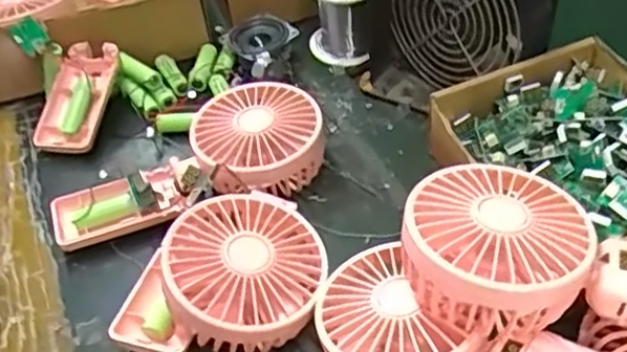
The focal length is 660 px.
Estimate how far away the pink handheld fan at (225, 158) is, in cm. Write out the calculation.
Opposite edges: (51, 204), (324, 134)
Physical size ≈ 19.0 cm
Size in pixels = √((324 − 51)² + (204 − 134)²) = 282 px
Distance from the camera = focal length × physical size ÷ size in pixels = 660 × 19.0 ÷ 282 = 44.5 cm
